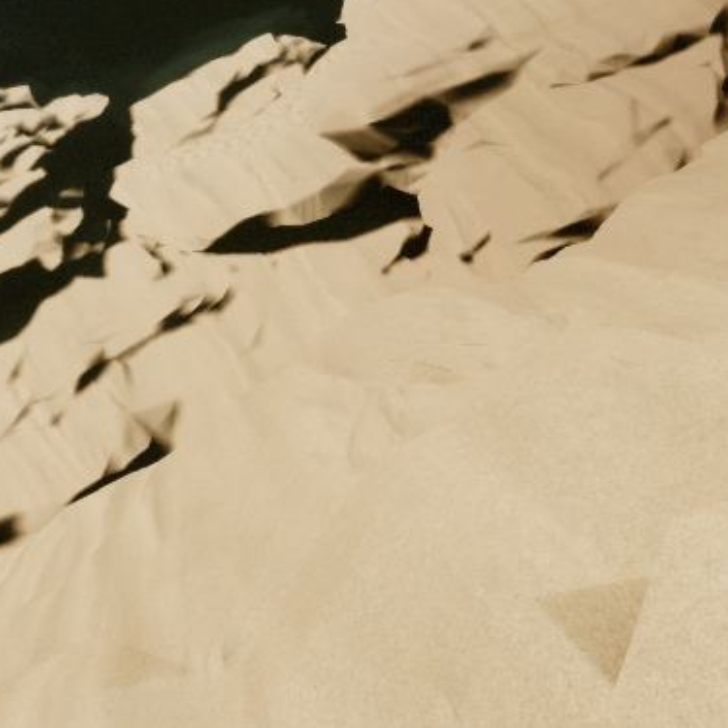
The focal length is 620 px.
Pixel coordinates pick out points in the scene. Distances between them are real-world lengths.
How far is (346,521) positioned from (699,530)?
143cm

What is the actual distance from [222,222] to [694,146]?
8358mm

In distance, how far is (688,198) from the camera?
6906mm

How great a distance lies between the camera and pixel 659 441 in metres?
1.81

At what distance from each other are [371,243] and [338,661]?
10470 mm

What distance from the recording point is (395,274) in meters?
11.7

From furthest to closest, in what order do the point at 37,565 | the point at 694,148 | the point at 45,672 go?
1. the point at 694,148
2. the point at 37,565
3. the point at 45,672

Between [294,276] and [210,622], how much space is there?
8.66 m

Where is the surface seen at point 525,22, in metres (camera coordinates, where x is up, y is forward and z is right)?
(6.49, 11.48, 3.01)

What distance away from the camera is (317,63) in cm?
1449

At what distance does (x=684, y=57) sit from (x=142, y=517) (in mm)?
11997

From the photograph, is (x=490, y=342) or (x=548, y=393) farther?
(x=490, y=342)

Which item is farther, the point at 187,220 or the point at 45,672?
the point at 187,220

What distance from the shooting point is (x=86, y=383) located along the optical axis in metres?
10.6

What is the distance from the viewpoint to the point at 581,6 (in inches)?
454

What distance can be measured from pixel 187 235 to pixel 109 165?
3.71m

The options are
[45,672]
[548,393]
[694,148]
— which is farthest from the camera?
[694,148]

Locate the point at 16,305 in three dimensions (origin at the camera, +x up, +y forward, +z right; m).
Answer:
(1.13, 11.23, -6.61)

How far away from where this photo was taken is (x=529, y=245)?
10.7 meters

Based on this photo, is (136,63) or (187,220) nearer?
(187,220)

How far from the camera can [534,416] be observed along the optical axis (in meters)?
2.07

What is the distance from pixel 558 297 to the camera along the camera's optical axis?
4.96 m

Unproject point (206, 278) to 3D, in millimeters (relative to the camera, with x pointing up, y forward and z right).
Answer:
(1647, 11409, -2994)
